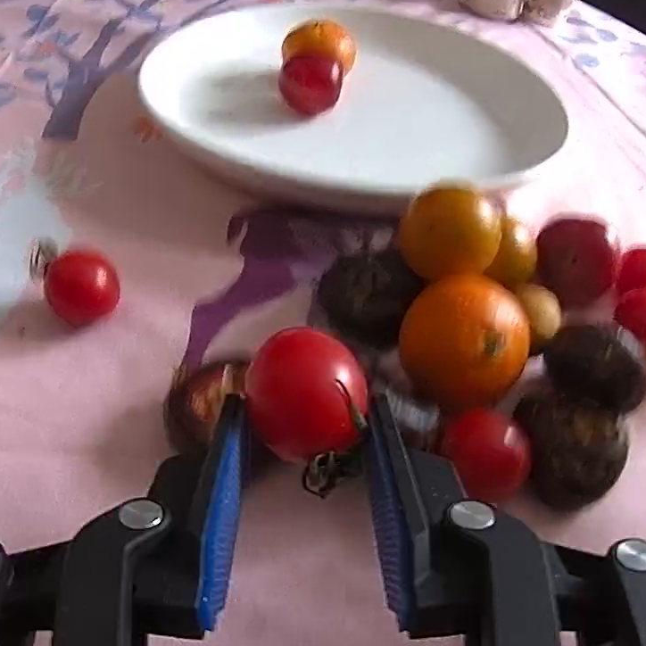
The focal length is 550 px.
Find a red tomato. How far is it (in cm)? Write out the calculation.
Position in the image: (303, 380)
Edge pixels: (288, 329), (322, 452)
Apparent size = √((322 - 288)² + (452 - 329)²) = 128 px
Actual size ≈ 2.7 cm
Distance from the camera = focal length · actual size / apparent size = 550 · 2.7 / 128 = 11.6 cm
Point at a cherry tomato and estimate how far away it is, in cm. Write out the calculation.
Position in the image: (309, 82)
Edge pixels: (278, 85), (341, 85)
Apparent size = 341 - 278 = 63 px
Actual size ≈ 3.5 cm
Distance from the camera = focal length · actual size / apparent size = 550 · 3.5 / 63 = 30.6 cm
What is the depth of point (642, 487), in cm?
16.0
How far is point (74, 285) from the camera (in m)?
0.190
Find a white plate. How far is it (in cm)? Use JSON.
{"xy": [433, 106], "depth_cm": 34.1}
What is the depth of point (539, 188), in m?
0.290
